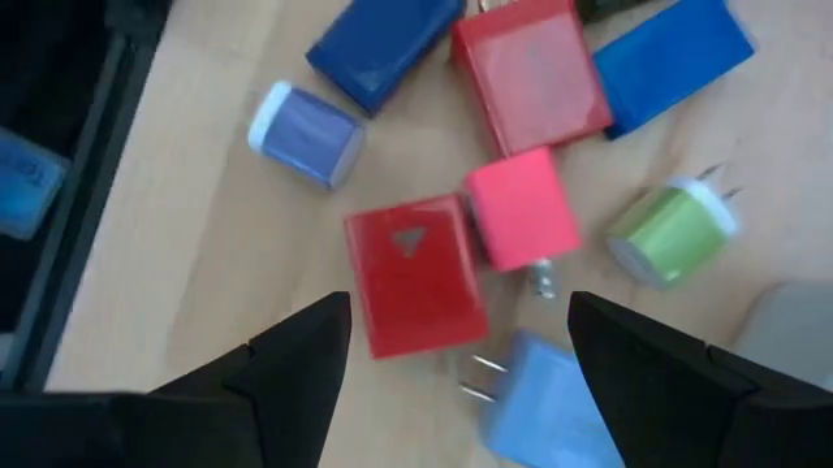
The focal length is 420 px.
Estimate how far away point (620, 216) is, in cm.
17.7
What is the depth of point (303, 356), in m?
0.074
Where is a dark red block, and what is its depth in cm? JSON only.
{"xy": [413, 271], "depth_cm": 14.6}
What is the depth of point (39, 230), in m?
0.171
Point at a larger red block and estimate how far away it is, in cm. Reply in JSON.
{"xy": [531, 74], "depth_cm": 14.7}
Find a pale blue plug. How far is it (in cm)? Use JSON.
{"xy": [546, 391], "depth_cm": 14.5}
